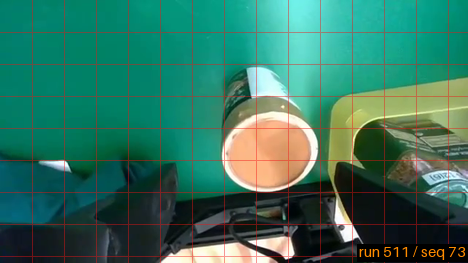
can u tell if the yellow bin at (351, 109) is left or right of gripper I'm going with right.
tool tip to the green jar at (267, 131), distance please roughly 0.038 metres
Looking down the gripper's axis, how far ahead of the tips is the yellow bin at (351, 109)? About 0.119 metres, forward only.
